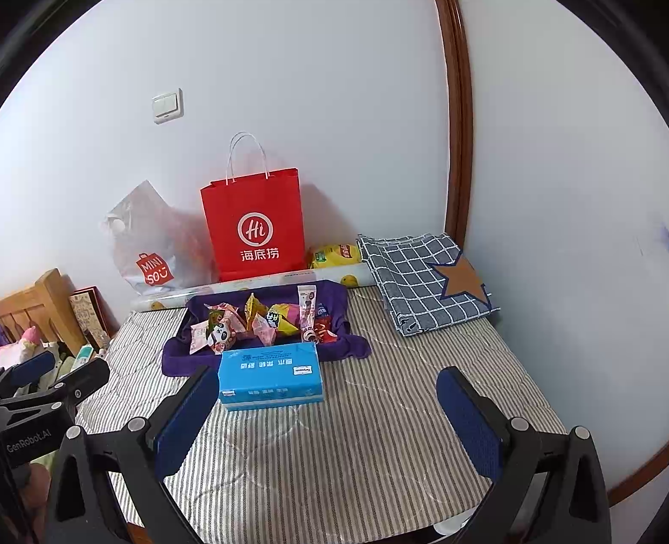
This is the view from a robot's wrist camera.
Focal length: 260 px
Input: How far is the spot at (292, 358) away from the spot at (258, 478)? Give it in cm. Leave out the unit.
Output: 18.5
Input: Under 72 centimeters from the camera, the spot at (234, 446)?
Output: Yes.
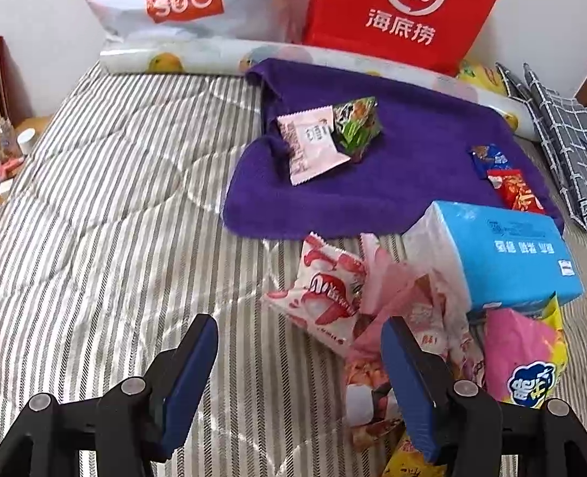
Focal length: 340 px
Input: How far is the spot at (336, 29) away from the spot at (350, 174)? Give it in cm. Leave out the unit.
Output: 22.8
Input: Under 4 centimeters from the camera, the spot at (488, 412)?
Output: No.
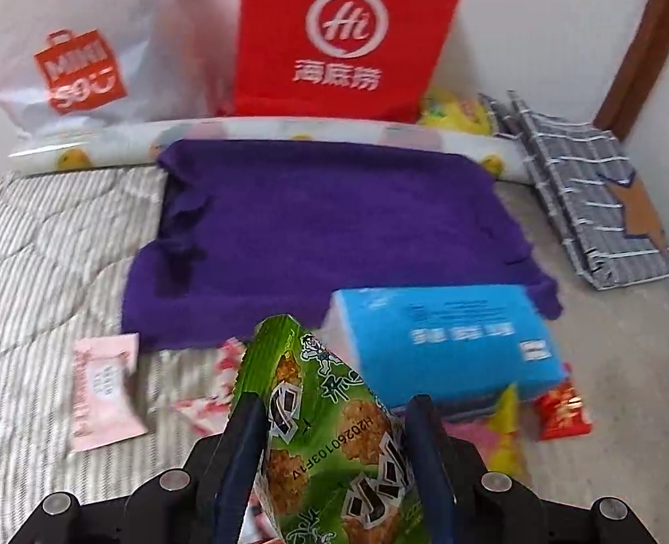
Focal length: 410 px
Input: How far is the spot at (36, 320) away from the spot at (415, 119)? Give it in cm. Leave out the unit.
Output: 47.1
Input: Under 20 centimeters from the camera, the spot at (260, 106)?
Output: No.
